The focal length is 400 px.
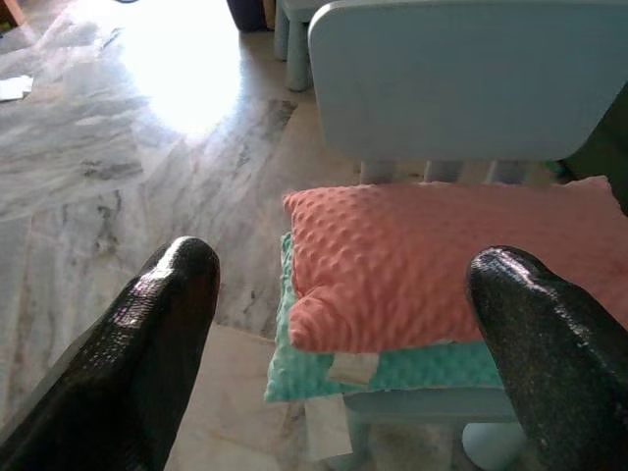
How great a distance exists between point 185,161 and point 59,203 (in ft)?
1.202

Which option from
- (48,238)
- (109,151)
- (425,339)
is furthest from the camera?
(109,151)

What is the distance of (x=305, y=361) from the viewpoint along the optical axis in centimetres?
43.3

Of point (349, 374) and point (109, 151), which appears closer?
point (349, 374)

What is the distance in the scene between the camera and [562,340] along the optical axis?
0.068 metres

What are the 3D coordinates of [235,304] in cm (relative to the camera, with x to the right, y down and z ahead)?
(-18.5, 16.0, 91.3)

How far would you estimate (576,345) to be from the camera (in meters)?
0.065

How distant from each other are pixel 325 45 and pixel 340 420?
420mm

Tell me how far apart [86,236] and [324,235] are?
84.5 centimetres

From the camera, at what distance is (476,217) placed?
44.6cm

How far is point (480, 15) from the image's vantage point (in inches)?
15.78

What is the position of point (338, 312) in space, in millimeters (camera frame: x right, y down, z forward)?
(22, 77, 394)

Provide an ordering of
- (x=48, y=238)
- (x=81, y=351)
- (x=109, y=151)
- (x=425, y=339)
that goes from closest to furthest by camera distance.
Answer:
(x=81, y=351)
(x=425, y=339)
(x=48, y=238)
(x=109, y=151)

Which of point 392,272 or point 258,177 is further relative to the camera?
point 258,177

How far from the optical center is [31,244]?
1.032 metres

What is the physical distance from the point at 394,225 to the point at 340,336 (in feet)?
0.453

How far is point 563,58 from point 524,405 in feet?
1.541

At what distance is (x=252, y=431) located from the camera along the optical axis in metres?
0.756

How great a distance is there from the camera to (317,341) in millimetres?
384

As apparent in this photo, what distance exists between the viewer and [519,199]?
0.470 metres

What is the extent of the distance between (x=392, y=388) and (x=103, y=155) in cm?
118.5

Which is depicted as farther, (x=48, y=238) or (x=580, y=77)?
(x=48, y=238)

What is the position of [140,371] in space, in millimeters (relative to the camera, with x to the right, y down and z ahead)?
(-27, 21, 62)
